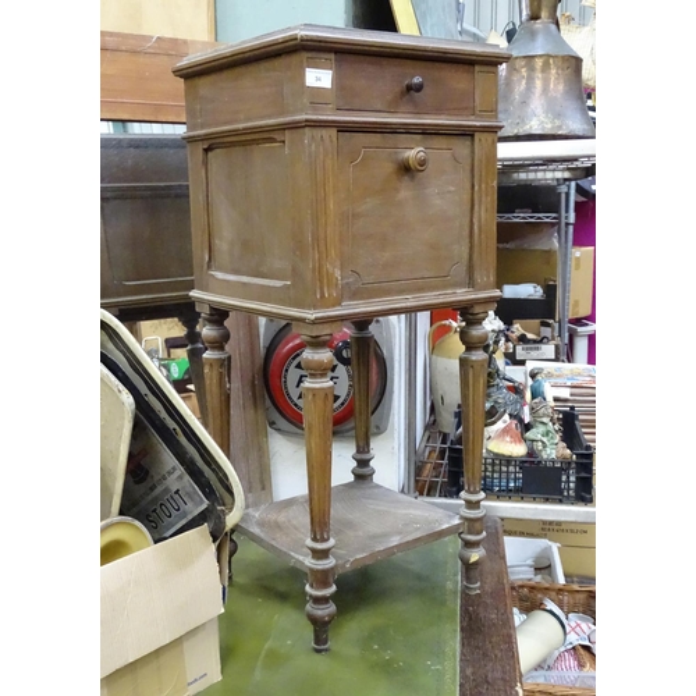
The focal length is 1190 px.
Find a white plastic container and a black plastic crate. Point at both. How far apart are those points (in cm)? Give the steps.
White plastic container: at (533, 558), depth ≈ 301.2 cm
Black plastic crate: at (532, 469), depth ≈ 276.1 cm
Difference in the image plane ≈ 25.4 cm
Depth difference = 301.2 - 276.1 = 25.1 cm
Total distance = √(difference in the image plane² + depth difference²) = √(25.4² + 25.1²) = 35.7 cm
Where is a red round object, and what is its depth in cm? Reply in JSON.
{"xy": [294, 377], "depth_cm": 268.1}
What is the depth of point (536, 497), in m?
2.769
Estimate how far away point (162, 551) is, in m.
2.027
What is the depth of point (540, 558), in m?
3.011
